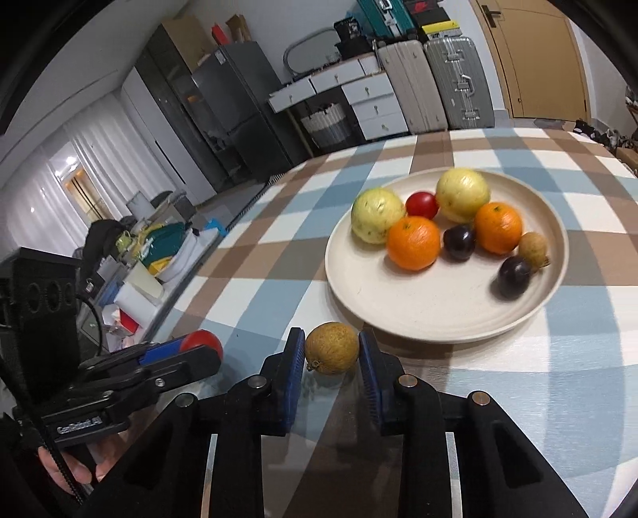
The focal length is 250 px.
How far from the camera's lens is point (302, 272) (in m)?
0.25

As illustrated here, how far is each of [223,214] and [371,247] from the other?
95.79 inches

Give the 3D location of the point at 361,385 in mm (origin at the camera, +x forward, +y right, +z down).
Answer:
(143, 19, 69)

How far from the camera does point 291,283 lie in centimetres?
24.2

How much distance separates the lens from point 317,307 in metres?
0.21

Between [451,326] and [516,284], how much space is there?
0.05 meters

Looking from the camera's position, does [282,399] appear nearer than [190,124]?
Yes

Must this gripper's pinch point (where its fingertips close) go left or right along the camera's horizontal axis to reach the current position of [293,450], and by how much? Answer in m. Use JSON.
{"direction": "left", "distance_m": 0.025}

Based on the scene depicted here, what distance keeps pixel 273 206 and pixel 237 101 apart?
1983 mm

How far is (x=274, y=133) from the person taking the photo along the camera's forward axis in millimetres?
1830

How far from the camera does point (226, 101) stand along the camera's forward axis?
1637 mm

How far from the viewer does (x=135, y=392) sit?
84 millimetres

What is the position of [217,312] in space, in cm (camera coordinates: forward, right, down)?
(26.2, -13.3, 4.3)

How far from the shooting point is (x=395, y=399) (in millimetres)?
74

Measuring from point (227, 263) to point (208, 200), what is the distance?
3.24 m

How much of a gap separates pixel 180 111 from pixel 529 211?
3102 millimetres

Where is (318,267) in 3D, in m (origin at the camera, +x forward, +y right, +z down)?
(0.242, -0.013, -0.008)

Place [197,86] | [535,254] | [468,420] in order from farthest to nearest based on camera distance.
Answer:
[197,86] > [535,254] > [468,420]

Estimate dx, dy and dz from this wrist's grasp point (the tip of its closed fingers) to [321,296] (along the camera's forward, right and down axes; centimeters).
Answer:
(8.3, -0.9, -1.9)

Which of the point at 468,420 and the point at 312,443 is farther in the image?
the point at 312,443

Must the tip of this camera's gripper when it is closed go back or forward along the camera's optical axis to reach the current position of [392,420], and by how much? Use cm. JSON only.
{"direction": "back", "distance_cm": 6.3}

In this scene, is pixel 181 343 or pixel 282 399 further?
pixel 181 343

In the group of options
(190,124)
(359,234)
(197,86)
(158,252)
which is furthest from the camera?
(190,124)

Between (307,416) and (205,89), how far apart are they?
101.26 inches

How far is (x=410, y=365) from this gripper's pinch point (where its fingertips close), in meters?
0.05

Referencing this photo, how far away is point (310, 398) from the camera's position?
14.9 centimetres

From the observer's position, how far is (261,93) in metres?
1.63
